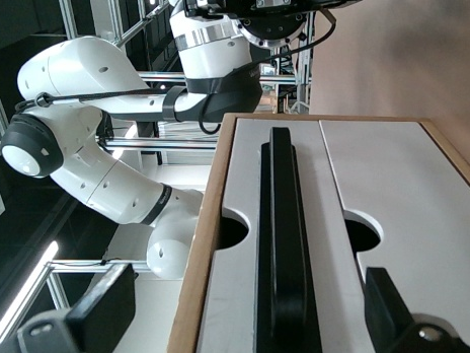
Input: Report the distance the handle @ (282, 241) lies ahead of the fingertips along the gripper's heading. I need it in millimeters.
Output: 31 mm
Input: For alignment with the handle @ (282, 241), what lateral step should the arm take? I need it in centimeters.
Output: Right 1.3 cm
